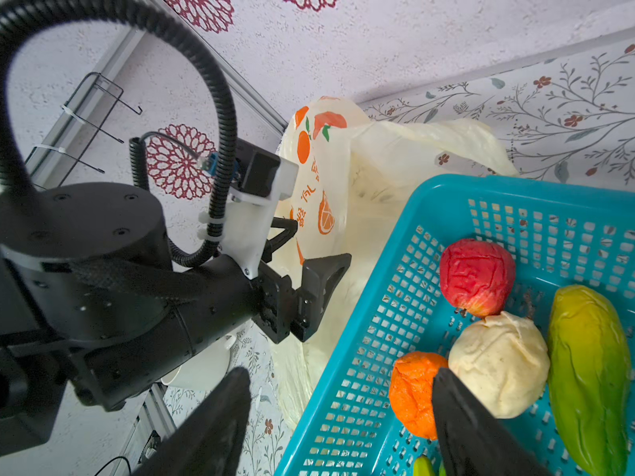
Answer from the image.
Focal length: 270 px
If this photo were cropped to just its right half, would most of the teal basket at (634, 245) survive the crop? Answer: Yes
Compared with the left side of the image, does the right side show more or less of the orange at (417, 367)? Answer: More
